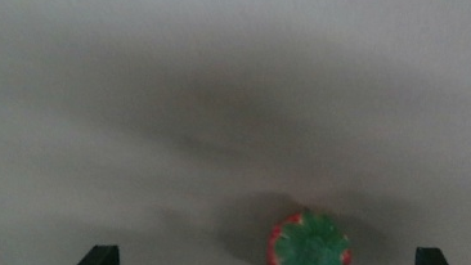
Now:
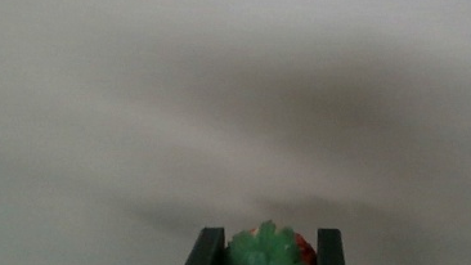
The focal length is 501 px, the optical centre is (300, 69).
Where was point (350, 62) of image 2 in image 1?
[199, 34]
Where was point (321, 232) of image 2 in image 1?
on the gripper
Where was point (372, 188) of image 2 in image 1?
[218, 168]
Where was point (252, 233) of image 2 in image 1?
moved
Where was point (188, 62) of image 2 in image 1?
[15, 23]
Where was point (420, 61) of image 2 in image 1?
[271, 36]
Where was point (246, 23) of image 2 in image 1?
out of view
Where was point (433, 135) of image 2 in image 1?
[282, 114]
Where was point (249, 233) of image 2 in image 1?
moved
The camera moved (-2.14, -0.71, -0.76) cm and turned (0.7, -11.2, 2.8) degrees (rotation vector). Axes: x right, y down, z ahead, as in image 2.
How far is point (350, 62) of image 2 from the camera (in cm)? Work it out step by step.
Same point in image 1: (199, 34)
Lens distortion: small
With the camera's turn undone = (199, 34) rotated by (-0.7, 11.2, -2.8) degrees = (297, 43)
Disparity in x = 297 - 350 = -53 px
Pixels from centre = 297 - 300 = -3 px
Depth = (focal length * move right - pixels from centre * move ahead) / disparity = (501 * (-2.14) - (-3) * (-0.76)) / (-53) = (-1072.14 - 2.28) / (-53) = -1074.42 / (-53) = 20.3 cm
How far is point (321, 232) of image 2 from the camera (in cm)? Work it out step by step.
Same point in image 1: it moves with the camera, so can't triangulate
Depth by eye ~ 15.8 cm
